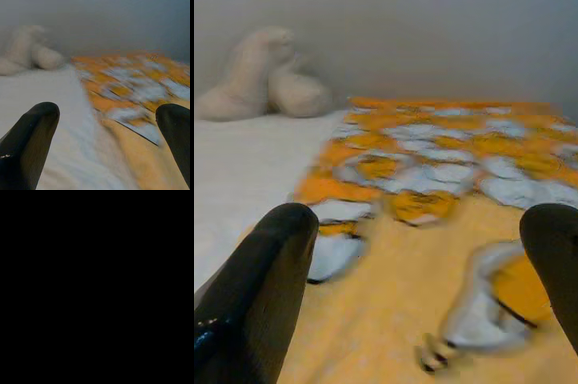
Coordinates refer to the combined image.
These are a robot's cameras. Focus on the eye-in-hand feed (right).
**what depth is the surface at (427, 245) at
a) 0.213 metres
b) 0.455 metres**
b) 0.455 metres

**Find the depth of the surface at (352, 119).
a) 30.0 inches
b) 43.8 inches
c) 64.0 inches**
b) 43.8 inches

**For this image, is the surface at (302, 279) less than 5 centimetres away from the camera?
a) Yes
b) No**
b) No

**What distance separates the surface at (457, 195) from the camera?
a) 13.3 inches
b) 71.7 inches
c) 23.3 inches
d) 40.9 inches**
c) 23.3 inches

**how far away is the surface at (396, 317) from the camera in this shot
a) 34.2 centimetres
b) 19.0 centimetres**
a) 34.2 centimetres

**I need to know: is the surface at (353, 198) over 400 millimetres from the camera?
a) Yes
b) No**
a) Yes

